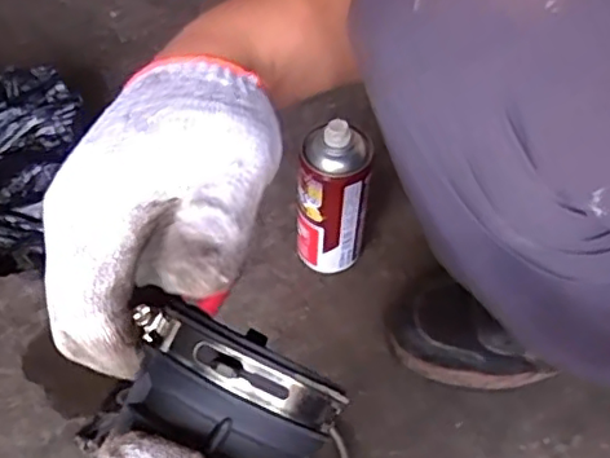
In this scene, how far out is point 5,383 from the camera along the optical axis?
652mm

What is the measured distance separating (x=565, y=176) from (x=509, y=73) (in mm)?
53

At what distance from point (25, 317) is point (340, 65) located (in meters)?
0.444

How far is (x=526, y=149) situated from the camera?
302 millimetres

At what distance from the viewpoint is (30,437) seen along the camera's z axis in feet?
2.032

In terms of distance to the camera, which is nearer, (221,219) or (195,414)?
(195,414)

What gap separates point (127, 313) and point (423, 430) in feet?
1.422

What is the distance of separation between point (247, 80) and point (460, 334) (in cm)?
39.2

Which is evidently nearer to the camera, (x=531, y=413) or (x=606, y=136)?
(x=606, y=136)

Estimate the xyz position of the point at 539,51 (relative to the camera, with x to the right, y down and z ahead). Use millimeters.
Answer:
(85, -64, 266)

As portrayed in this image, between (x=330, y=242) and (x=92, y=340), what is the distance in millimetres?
429

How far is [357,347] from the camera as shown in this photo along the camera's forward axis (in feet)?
2.250

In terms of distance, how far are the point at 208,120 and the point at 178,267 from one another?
6.9cm

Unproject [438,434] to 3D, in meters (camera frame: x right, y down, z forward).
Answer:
(0.117, 0.179, 0.638)

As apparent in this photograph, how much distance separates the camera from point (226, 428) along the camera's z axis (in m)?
0.231

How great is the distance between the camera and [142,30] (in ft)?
3.088

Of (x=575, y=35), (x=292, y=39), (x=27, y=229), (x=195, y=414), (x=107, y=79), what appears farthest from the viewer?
(x=107, y=79)

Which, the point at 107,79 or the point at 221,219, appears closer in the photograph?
the point at 221,219

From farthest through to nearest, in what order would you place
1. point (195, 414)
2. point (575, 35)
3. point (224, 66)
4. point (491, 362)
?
1. point (491, 362)
2. point (224, 66)
3. point (575, 35)
4. point (195, 414)

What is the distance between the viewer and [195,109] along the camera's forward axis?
28.5cm

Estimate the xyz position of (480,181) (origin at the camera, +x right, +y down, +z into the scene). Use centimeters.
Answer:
(7.9, -2.1, 33.1)

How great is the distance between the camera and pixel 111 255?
0.864ft

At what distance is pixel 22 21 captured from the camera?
3.118ft
